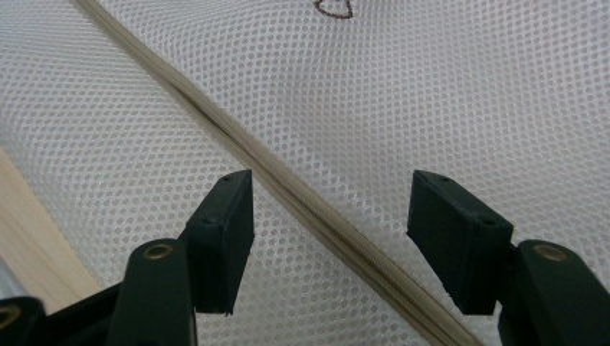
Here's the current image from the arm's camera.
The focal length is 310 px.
Could you work out the distance between the spot at pixel column 292, row 225 and the spot at pixel column 252, row 284 in metres? Format: JSON
Answer: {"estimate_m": 0.032}
Depth estimate for the spot at pixel column 52, row 211, please. In metres, please. Format: JSON
Answer: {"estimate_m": 0.148}
Work out how far the spot at pixel column 263, row 131 is from the camera's viewpoint. In metres, please. Format: JSON
Answer: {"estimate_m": 0.160}
Range to the spot at pixel column 252, row 284 in metres? Format: JSON
Answer: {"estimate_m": 0.141}
